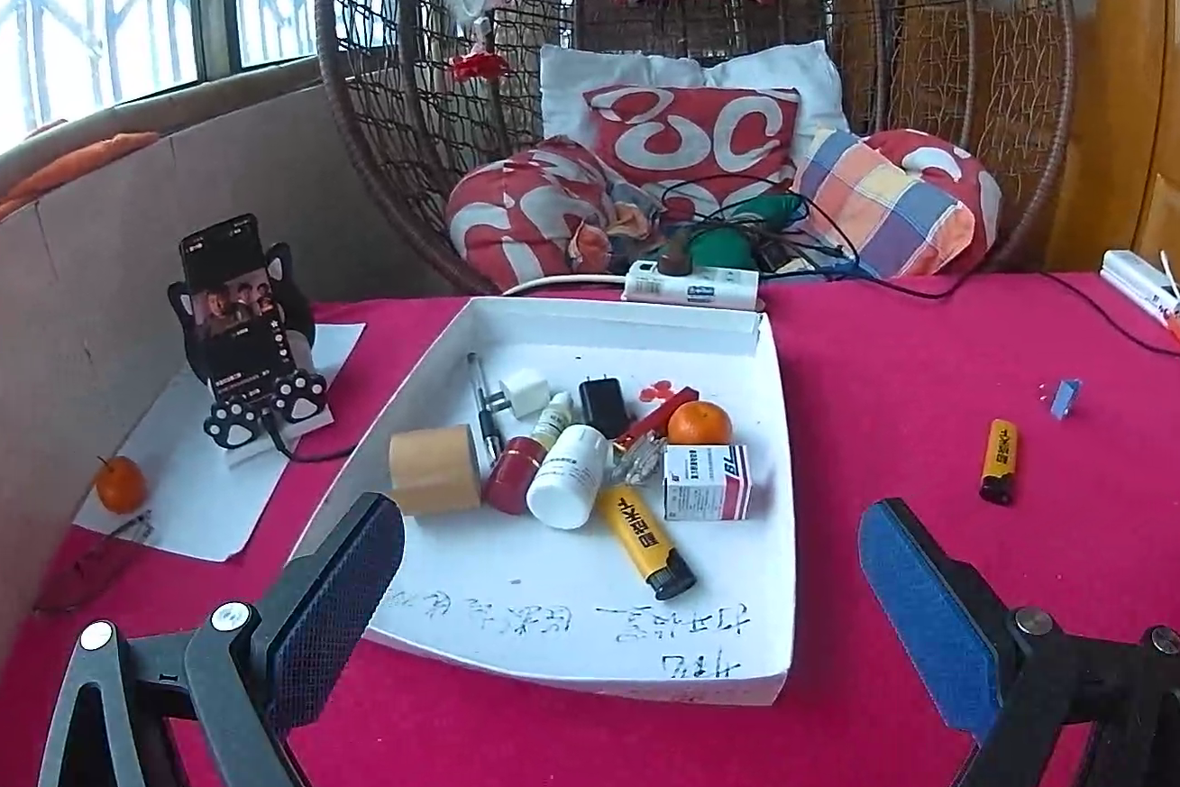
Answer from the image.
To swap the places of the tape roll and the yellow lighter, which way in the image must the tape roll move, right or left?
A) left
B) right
B
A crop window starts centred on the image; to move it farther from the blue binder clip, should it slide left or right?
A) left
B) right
A
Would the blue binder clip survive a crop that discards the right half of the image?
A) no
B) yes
A
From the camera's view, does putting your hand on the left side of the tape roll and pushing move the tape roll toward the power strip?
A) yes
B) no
A
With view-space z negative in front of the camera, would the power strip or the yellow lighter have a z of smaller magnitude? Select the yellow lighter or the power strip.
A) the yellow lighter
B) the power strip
A
